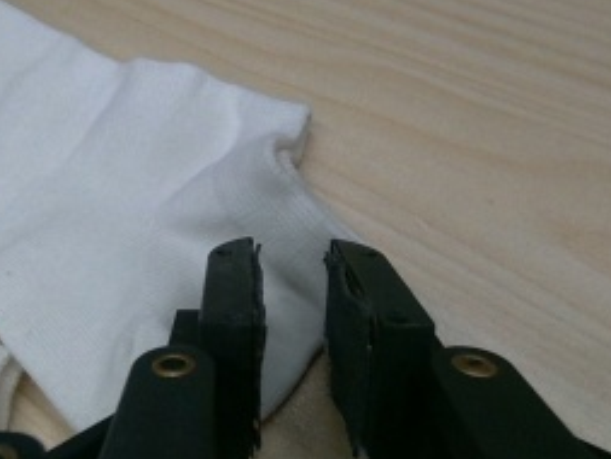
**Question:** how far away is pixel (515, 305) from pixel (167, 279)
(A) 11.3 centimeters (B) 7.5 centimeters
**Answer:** B

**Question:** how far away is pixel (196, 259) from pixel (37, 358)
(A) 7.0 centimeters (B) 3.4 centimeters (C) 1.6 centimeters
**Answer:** B

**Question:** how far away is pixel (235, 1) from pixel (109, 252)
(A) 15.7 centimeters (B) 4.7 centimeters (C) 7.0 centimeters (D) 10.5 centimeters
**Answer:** D

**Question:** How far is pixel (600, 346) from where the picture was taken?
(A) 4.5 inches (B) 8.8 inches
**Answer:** A

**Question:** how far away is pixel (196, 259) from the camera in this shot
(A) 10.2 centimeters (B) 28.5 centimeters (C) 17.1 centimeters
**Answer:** A

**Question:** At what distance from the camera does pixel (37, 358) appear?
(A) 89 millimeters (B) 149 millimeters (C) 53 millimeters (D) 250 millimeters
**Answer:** A

